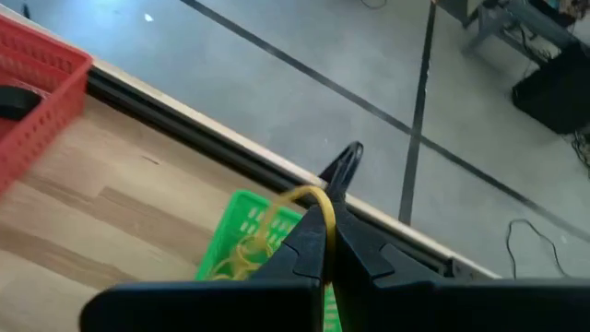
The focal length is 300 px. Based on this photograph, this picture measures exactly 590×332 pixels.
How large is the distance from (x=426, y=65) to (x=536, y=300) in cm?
275.1

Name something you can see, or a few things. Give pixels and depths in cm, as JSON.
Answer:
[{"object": "green basket", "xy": [243, 231], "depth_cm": 26.9}]

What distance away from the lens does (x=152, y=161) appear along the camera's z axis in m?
0.28

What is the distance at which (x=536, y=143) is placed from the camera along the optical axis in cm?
256.4

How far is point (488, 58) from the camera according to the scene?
119.68 inches

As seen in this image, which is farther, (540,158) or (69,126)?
(540,158)

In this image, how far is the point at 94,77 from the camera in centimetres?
27.7

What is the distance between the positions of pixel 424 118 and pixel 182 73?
1.57m

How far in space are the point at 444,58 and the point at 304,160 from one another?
197.8 cm

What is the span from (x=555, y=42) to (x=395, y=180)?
225.3cm

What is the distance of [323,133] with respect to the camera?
5.270 feet

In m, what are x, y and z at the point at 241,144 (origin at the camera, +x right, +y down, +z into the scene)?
(-0.060, -0.022, 0.307)

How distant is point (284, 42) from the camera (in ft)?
6.07

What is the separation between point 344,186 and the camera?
0.30 meters

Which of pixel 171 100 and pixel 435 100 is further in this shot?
pixel 435 100

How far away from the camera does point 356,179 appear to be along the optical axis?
5.067 ft

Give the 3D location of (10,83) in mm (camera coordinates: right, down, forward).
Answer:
(-250, -71, 256)

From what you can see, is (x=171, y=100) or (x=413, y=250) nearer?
(x=171, y=100)
